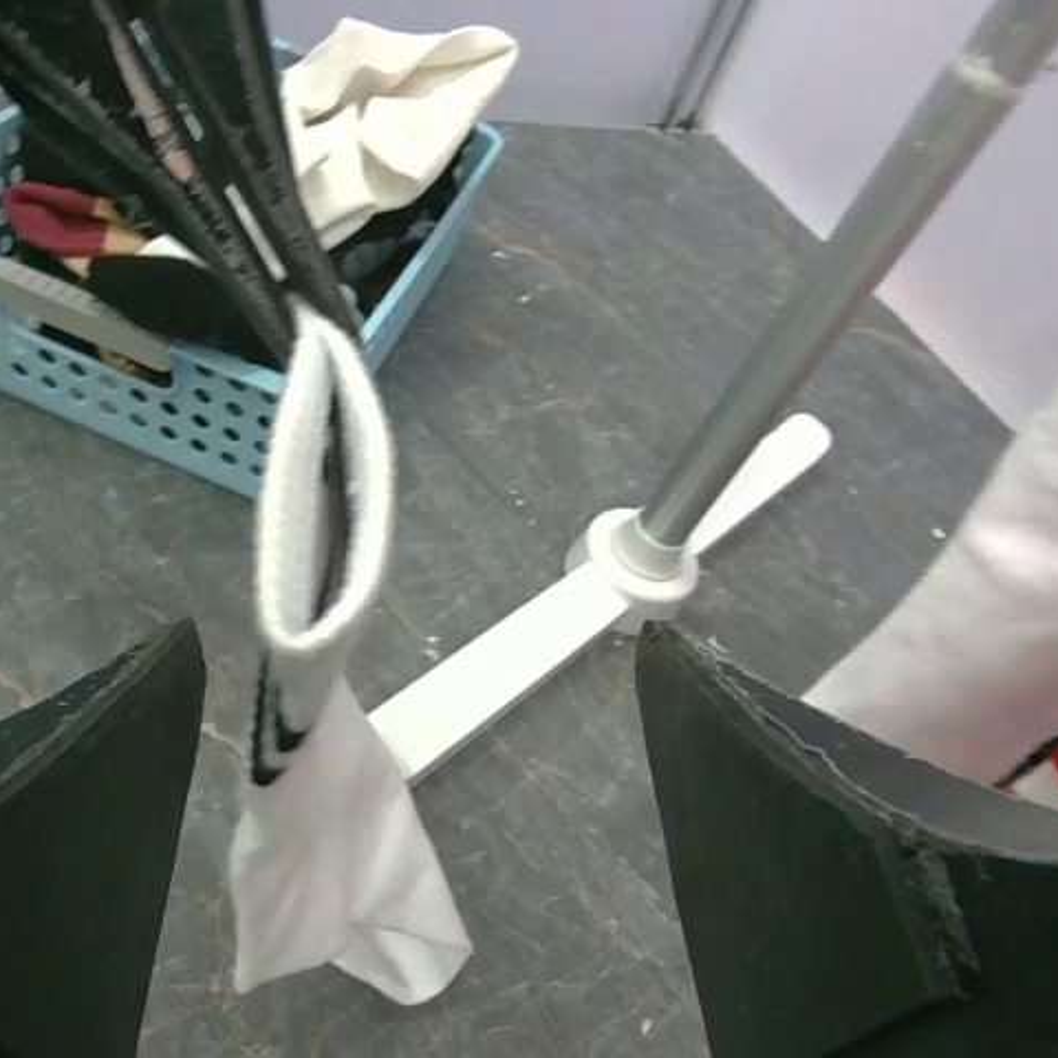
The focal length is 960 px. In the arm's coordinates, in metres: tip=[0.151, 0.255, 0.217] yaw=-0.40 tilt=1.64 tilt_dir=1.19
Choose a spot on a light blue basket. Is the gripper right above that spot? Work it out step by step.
Light blue basket: at (197, 419)
Spot straight below the gripper: (250, 1025)
Gap right in the image ≈ -0.058 m
Gap up in the image ≈ 0.227 m
Image right, in the arm's axes = (cos(yaw), sin(yaw)) = (cos(-0.40), sin(-0.40)) = (0.921, -0.389)
Image up, in the arm's axes = (-sin(yaw), cos(yaw)) = (0.389, 0.921)
Move = gap right * image right + gap up * image up = -0.058 * (0.921, -0.389) + 0.227 * (0.389, 0.921) = (0.035, 0.232) m
New position = tip + move = (0.151, 0.255) + (0.035, 0.232) = (0.186, 0.487) m
Length of the move = sqrt(0.035^2 + 0.232^2) = 0.235 m
Lined up (within 0.02 m)? 0.235 >= 0.02, so no
